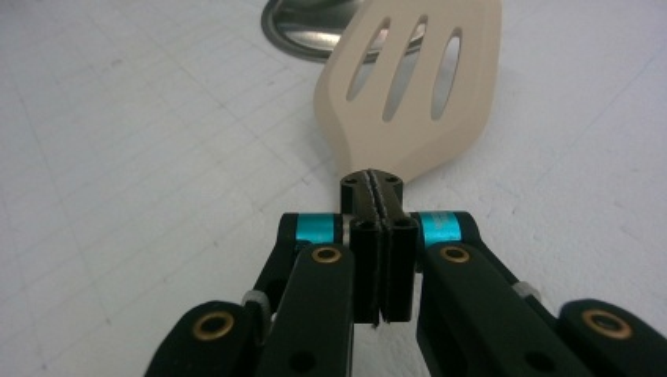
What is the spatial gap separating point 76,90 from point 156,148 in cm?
10.1

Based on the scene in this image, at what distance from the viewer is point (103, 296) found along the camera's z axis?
0.137 meters

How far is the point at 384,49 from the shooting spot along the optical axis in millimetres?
156

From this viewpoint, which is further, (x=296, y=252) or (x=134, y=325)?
(x=134, y=325)

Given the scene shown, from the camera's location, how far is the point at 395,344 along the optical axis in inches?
4.46

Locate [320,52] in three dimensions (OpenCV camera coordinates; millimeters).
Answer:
(-8, -85, 214)

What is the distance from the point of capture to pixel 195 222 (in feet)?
0.501

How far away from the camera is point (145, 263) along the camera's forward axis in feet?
0.470

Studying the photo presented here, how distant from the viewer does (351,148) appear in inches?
5.42

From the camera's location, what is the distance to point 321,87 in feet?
0.525

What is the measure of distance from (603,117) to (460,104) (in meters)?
0.077

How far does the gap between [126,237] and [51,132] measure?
110 mm

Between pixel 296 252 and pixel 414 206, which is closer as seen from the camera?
pixel 296 252

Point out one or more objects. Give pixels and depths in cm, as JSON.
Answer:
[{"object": "blade", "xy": [408, 95], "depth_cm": 14.2}]

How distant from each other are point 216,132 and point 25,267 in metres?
0.104

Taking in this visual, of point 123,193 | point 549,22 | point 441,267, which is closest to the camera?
point 441,267

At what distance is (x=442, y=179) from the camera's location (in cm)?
15.0

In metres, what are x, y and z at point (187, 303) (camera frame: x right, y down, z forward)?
(-0.056, 0.044, 0.130)
